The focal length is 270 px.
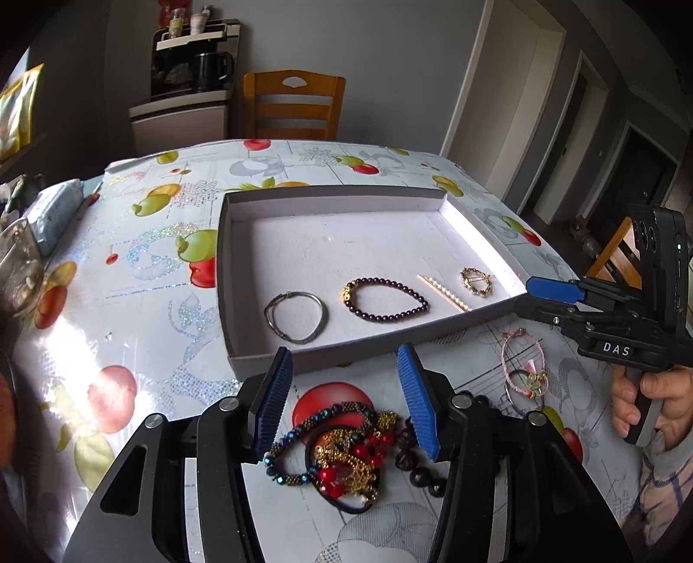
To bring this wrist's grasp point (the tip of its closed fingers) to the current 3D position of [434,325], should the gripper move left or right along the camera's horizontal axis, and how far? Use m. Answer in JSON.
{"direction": "right", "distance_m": 0.063}

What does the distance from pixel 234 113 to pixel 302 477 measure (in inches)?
47.59

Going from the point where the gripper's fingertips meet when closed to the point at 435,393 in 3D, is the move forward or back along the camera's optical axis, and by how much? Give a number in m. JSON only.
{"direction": "back", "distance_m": 0.048}

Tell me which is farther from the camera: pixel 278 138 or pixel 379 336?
pixel 278 138

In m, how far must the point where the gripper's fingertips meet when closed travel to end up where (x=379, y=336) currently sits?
0.039

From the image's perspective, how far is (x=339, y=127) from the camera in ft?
4.174

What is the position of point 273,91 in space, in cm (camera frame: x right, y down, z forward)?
(-29.4, -78.8, 83.7)

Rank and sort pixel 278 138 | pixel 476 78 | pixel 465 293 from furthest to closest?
pixel 476 78 → pixel 278 138 → pixel 465 293

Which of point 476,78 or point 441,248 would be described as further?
point 476,78

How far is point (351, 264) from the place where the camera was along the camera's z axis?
0.848ft

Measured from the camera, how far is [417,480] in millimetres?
125

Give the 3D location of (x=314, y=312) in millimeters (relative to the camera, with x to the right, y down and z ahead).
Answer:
(-26, 21, 211)

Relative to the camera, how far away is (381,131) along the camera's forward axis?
4.443 ft

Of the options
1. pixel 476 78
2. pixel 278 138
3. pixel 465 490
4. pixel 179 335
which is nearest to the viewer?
pixel 465 490

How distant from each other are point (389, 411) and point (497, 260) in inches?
8.98

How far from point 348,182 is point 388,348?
0.940ft

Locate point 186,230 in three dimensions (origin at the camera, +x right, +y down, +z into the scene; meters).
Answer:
(-0.180, -0.063, 0.257)

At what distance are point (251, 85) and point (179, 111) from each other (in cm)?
29.7

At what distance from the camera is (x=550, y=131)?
1.575 meters

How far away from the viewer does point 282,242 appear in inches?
10.33

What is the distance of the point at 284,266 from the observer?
24.0 cm

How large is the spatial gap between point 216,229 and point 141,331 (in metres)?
0.142

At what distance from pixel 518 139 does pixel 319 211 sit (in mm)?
2363

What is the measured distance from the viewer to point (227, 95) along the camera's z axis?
0.709m

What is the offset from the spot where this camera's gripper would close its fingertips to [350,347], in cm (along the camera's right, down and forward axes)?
(0.3, 0.3, 3.1)

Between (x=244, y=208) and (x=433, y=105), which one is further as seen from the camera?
(x=433, y=105)

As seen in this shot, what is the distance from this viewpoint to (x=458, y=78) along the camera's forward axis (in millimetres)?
1155
